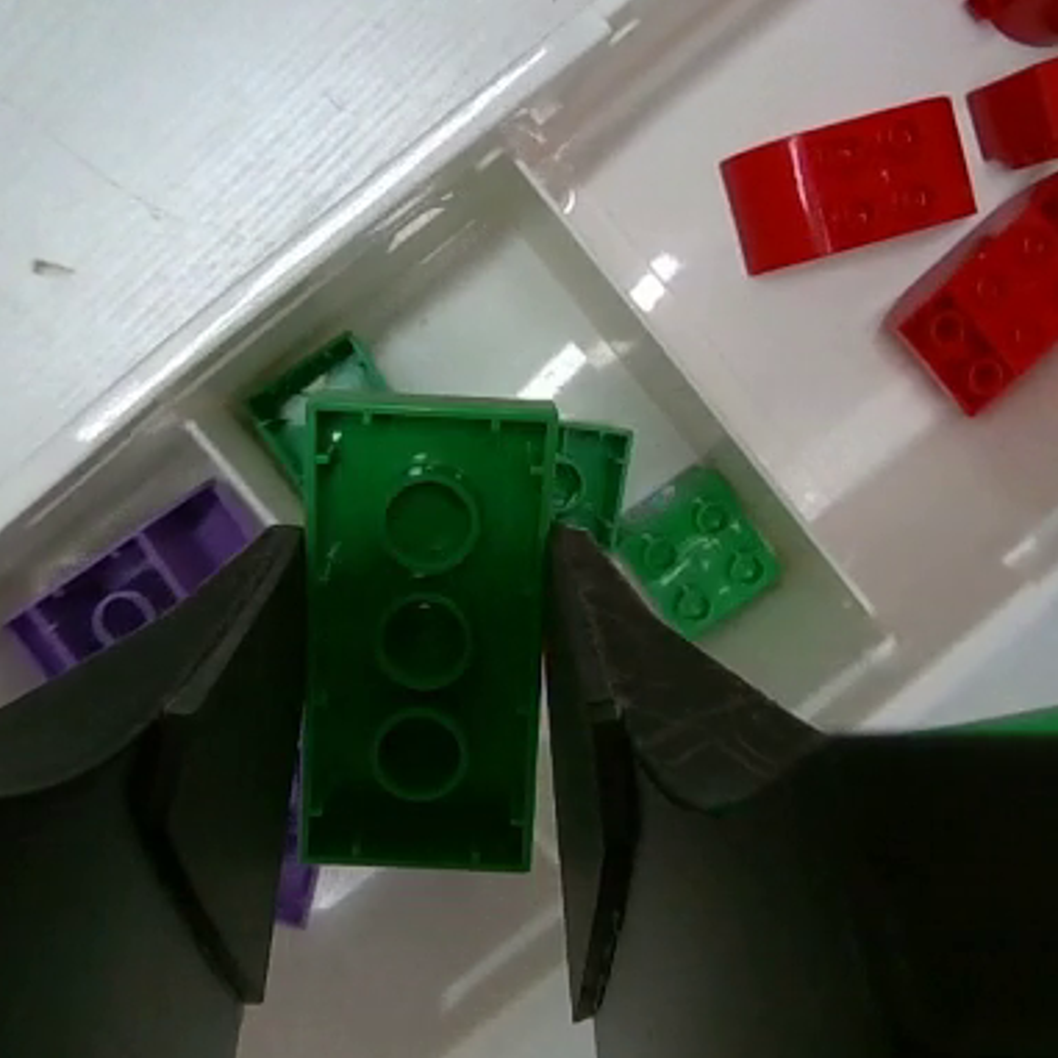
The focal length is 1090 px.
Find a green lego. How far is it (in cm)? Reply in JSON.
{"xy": [426, 487], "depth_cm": 14.0}
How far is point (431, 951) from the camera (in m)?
0.245
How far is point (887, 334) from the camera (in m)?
0.295
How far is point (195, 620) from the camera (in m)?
0.105
